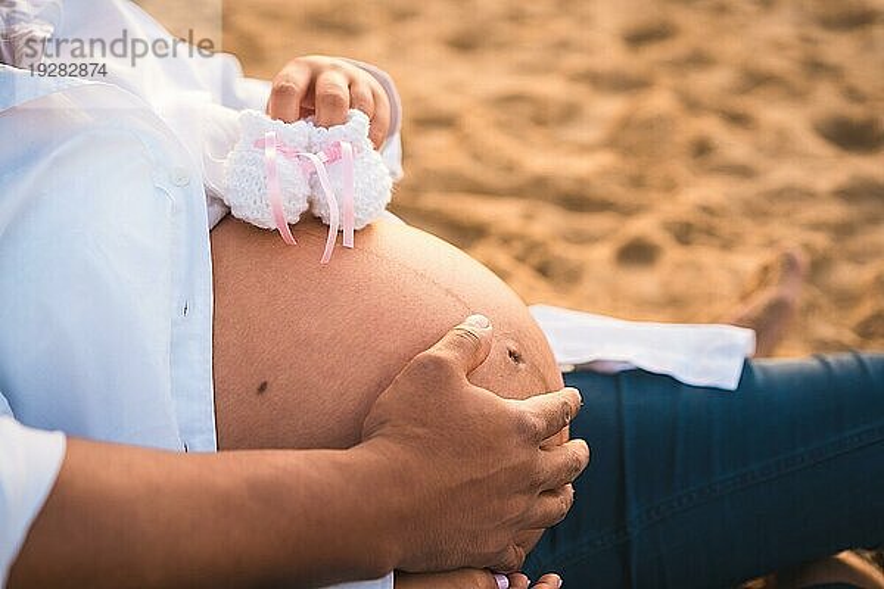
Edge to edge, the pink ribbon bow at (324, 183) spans 54 millimeters.
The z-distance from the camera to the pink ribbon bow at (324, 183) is 929 millimeters.
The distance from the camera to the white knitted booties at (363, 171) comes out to 948 millimeters.
